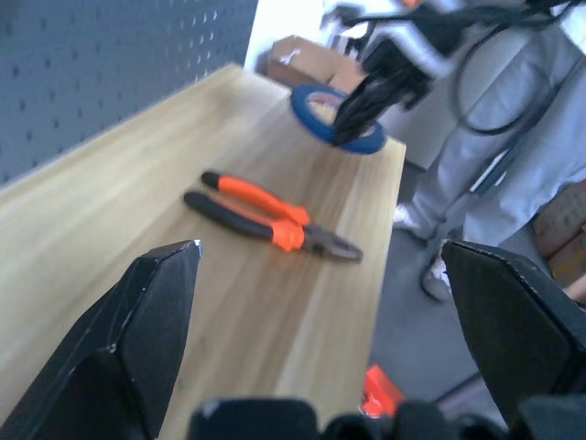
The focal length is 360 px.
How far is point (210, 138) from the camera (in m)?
0.391
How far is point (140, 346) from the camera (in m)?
0.066
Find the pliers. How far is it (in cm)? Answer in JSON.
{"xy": [289, 228], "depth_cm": 30.1}
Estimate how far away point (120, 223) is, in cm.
27.5
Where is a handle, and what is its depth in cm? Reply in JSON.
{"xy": [239, 188], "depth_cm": 32.2}
